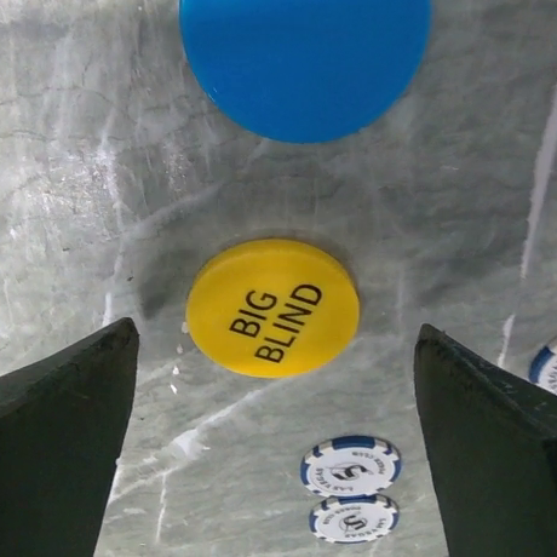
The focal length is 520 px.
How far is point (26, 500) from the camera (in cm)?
8.8
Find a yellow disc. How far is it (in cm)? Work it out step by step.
Position in the image: (271, 311)
Edge pixels: (187, 308), (357, 308)
Apparent size = 357 - 187 = 170 px
Real size: about 4.9 cm
Depth = focal length * real size / apparent size = 520 * 4.9 / 170 = 15.0 cm
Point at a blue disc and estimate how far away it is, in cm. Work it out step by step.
Position in the image: (304, 45)
Edge pixels: (188, 59), (420, 59)
Apparent size = 420 - 188 = 232 px
Real size: about 4.9 cm
Depth = focal length * real size / apparent size = 520 * 4.9 / 232 = 11.0 cm
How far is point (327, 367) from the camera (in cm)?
17.4
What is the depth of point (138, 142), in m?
0.123
